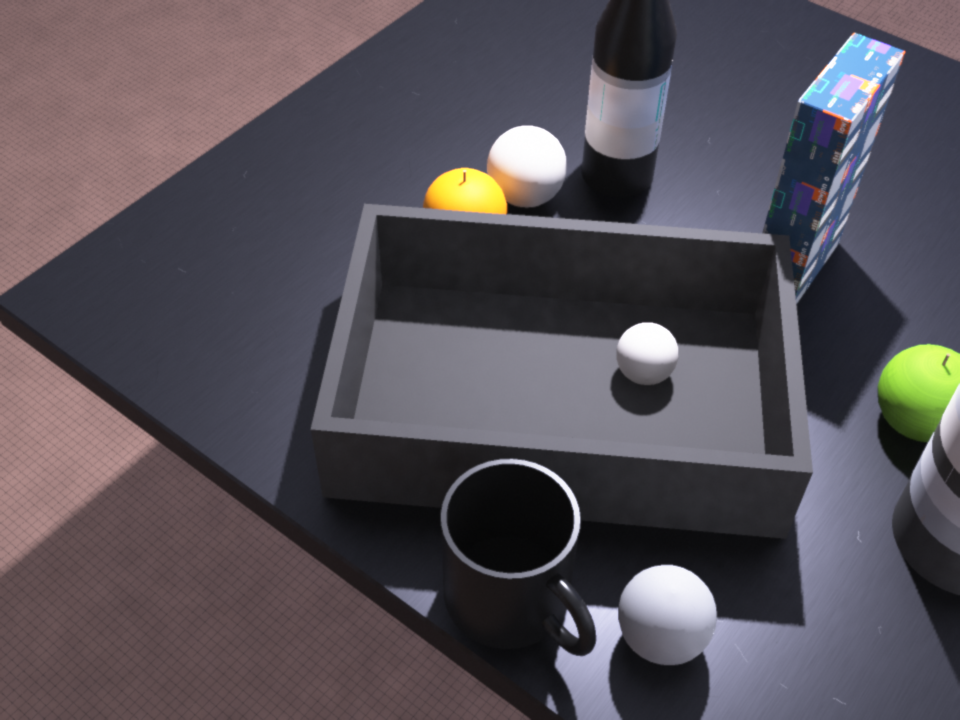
the mug at (513, 537) depth (from camera): 737 mm.
the box at (830, 152) depth value: 752 mm.
the ball at (647, 354) vs pixel (150, 1) closest: The ball at (647, 354).
measured depth of pixel (517, 529): 729 mm.
dist the box at (830, 152) to the mug at (513, 537): 322 mm.
pixel (108, 85) z distance from camera: 2002 mm.
pixel (473, 290) range from camera: 872 mm.
depth of pixel (365, 476): 736 mm.
